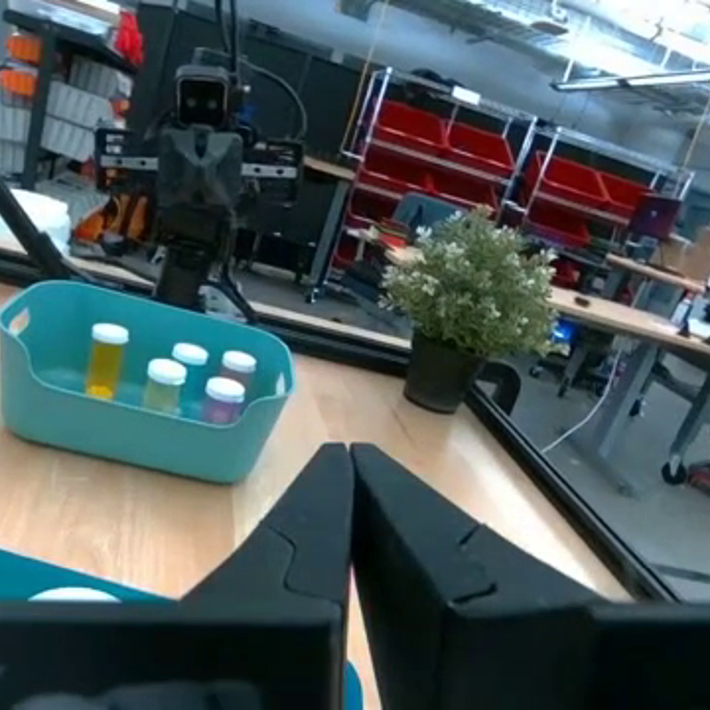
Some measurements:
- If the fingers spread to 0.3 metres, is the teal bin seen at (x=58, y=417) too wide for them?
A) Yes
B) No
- B) No
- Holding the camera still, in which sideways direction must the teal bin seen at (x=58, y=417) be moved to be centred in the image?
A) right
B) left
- A) right
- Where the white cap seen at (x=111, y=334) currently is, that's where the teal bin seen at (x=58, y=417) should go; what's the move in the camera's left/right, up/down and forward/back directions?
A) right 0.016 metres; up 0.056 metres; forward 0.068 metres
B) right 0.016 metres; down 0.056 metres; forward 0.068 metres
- A) right 0.016 metres; up 0.056 metres; forward 0.068 metres
